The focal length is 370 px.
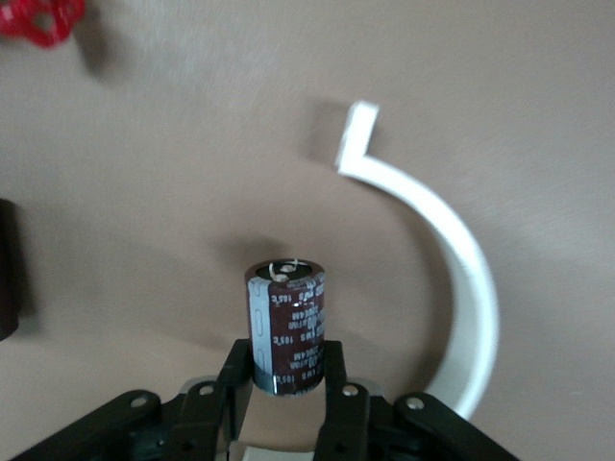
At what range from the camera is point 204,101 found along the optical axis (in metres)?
0.15

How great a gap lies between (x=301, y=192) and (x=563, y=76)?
0.12m

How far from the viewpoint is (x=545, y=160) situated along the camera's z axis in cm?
16.4

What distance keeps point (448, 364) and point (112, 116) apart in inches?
7.48

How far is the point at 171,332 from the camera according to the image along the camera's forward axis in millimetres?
178

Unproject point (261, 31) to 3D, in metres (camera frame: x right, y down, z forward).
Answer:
(-0.020, -0.082, 0.149)

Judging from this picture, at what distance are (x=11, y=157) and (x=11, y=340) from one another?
0.09 meters

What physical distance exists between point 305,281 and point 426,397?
0.177 feet

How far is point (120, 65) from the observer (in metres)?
0.15

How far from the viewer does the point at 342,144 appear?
0.16m

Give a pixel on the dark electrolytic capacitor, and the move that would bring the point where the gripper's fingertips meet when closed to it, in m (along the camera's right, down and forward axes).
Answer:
[286,326], offset (0.002, -0.029, -0.030)

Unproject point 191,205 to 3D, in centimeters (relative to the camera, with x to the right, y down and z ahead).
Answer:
(-5.2, -1.3, 16.4)

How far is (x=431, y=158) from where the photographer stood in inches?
6.40

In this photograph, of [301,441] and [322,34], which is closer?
[322,34]

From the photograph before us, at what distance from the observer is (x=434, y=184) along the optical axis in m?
0.17

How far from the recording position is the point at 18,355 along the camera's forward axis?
17.9cm

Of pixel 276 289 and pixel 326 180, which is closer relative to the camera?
pixel 276 289

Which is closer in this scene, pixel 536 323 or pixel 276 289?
pixel 276 289
